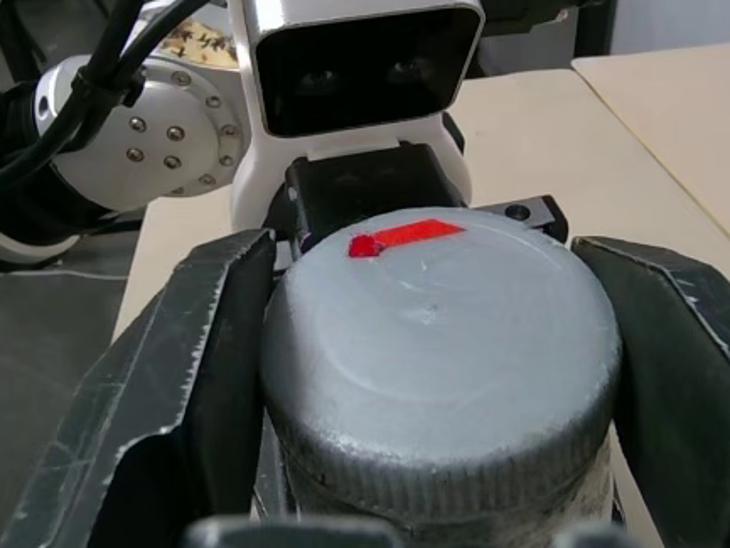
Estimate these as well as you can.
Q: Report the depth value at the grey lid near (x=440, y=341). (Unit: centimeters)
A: 8.1 cm
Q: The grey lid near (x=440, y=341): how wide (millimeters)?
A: 43 mm
